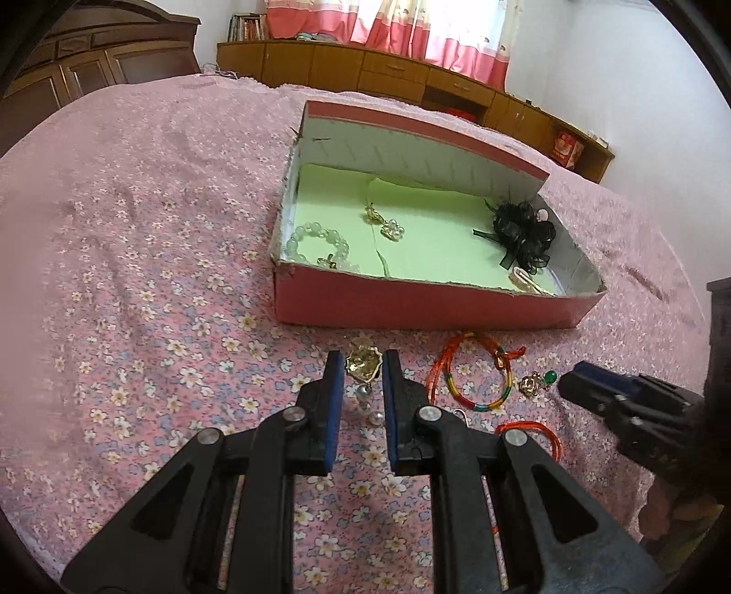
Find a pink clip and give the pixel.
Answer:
(526, 280)

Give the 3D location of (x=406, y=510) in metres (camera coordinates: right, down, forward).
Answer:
(0.021, 0.102, 0.099)

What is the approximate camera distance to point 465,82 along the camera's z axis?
1.688m

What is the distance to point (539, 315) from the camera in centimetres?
17.3

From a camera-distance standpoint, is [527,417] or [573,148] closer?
[527,417]

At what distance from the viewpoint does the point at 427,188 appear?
0.266 metres

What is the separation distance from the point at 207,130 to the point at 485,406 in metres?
0.479

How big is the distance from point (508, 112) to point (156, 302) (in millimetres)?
2606

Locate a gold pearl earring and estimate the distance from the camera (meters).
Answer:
[363,366], 0.125 meters

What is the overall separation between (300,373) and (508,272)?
20.5 centimetres

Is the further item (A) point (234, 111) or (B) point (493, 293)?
(A) point (234, 111)

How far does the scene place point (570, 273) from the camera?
0.775ft

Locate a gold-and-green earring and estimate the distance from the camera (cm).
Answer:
[539,382], 15.8 cm

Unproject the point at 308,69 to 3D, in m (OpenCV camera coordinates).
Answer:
(-0.393, -1.654, 1.579)

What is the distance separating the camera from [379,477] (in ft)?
0.361

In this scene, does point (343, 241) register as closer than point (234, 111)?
Yes

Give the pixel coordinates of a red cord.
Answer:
[530,426]

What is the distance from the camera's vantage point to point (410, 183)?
263mm

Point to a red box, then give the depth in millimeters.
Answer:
(411, 304), 146 millimeters

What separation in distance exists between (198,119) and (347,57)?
6.143 ft

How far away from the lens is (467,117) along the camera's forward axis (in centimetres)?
194.8

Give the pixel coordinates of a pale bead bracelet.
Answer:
(320,240)

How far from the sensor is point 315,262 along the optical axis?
0.619ft
